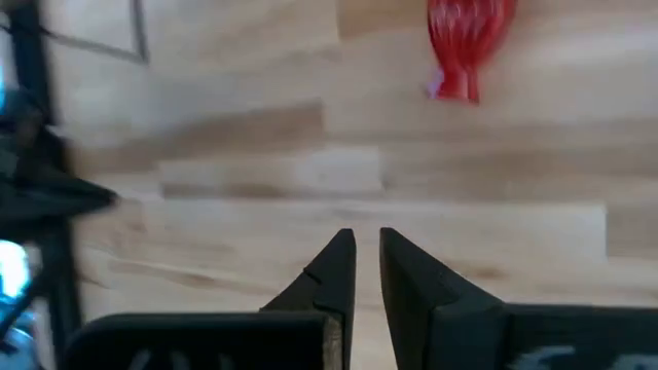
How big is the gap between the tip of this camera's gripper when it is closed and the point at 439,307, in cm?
5.0

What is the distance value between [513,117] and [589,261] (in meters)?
0.103

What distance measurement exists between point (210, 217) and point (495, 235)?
11.15 inches

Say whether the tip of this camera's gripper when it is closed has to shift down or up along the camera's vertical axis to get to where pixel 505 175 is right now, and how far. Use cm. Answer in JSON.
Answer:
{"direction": "up", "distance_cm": 2.6}

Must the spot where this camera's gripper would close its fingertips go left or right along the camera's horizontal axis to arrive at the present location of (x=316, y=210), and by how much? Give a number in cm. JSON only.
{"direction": "left", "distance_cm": 2.8}

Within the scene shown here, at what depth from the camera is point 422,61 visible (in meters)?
0.244

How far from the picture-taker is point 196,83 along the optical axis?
0.354 metres

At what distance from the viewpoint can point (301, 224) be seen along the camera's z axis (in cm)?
31.0

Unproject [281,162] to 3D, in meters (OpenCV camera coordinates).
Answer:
(-0.051, -0.022, 0.313)

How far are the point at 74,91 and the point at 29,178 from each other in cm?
26.5

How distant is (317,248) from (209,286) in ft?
0.523

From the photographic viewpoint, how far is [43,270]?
0.484 m

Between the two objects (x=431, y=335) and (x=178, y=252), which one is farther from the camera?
(x=178, y=252)

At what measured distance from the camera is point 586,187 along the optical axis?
0.206 m

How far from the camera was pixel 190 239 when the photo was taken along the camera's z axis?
38.7 cm

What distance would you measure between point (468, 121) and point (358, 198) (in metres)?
0.104

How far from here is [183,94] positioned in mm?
365

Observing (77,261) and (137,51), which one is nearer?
(137,51)

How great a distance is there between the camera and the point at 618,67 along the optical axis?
192 millimetres

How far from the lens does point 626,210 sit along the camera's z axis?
19.8 centimetres

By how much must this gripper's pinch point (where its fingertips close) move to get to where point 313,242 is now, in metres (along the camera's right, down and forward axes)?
(-0.031, 0.033, 0.198)

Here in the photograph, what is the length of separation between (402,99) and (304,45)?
0.101m

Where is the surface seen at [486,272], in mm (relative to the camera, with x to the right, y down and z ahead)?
(109, 63, 239)

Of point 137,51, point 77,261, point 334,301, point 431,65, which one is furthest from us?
point 77,261

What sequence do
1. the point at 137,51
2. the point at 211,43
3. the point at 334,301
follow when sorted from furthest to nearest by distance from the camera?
1. the point at 137,51
2. the point at 211,43
3. the point at 334,301

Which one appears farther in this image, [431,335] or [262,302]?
[262,302]

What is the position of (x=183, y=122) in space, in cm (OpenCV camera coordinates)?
(-16.9, -7.0, 37.0)
